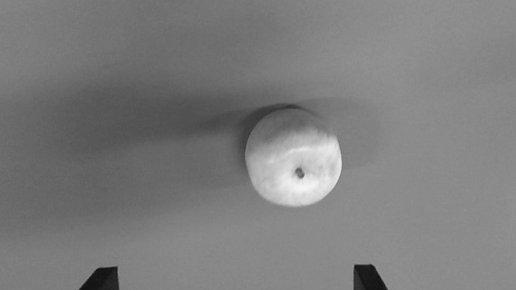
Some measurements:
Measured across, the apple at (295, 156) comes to 7.9 centimeters.
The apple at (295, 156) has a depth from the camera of 31.4 centimeters.
